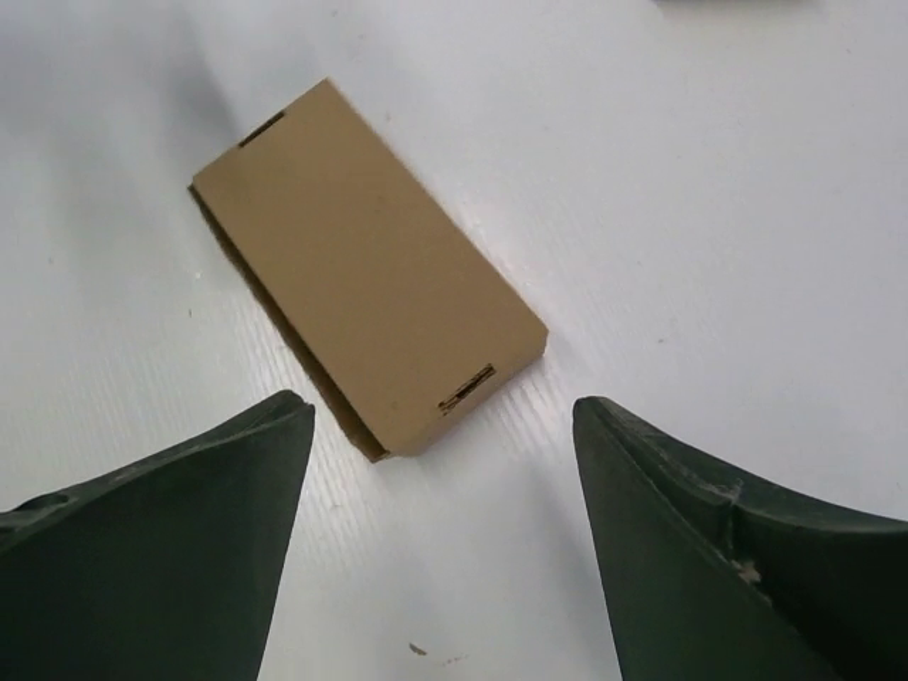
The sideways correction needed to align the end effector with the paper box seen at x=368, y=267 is 3.7 cm to the left.
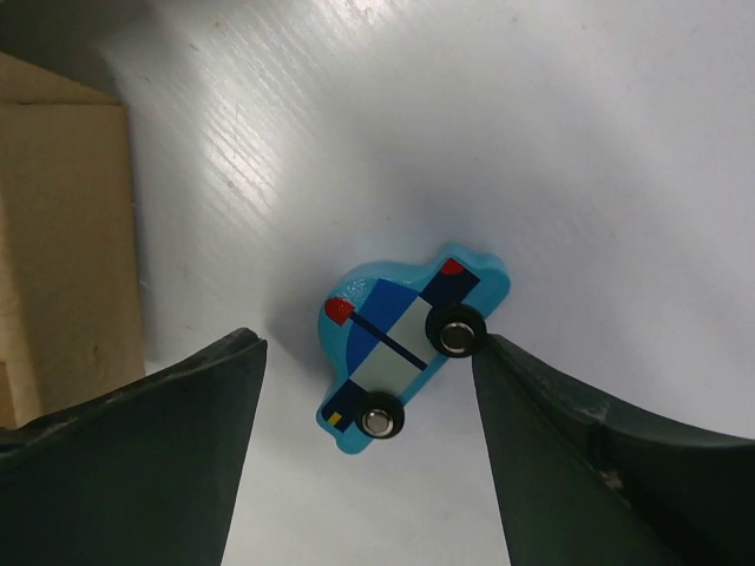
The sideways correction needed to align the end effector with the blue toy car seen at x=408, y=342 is 1.3 cm to the right.
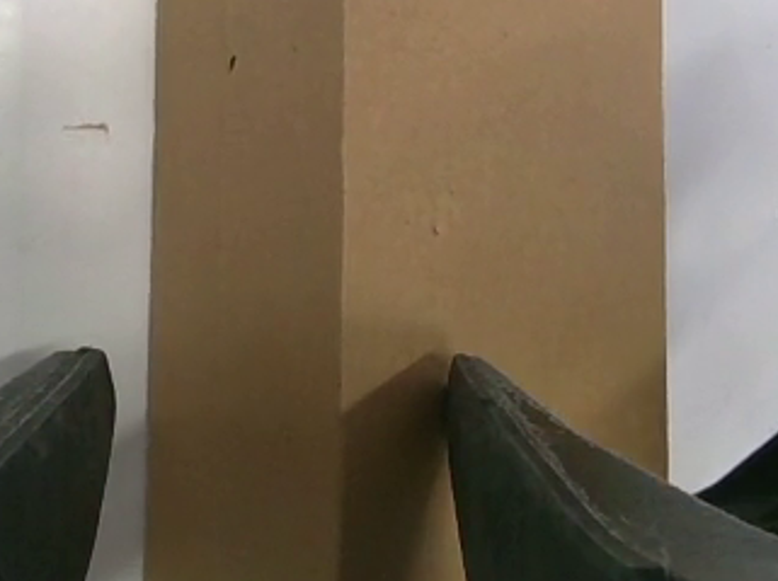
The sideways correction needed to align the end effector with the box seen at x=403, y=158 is 2.1 cm to the right.
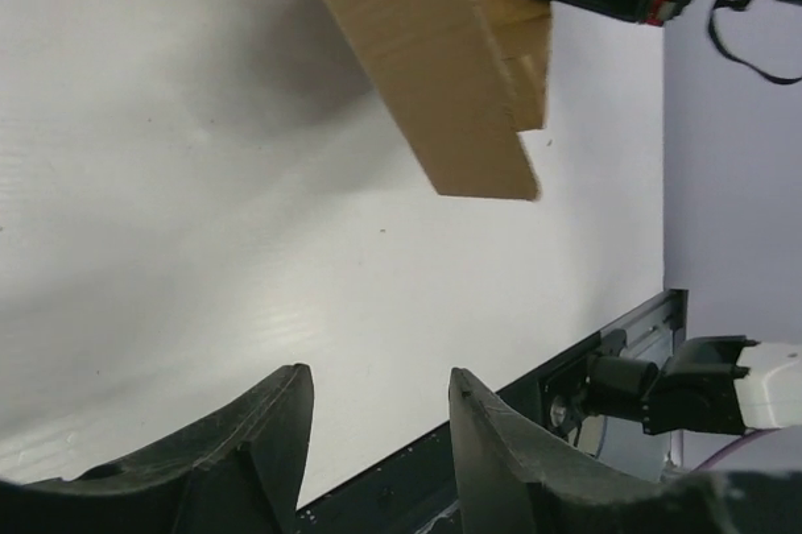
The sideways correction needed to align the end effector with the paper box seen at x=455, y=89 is 2.6 cm to the right.
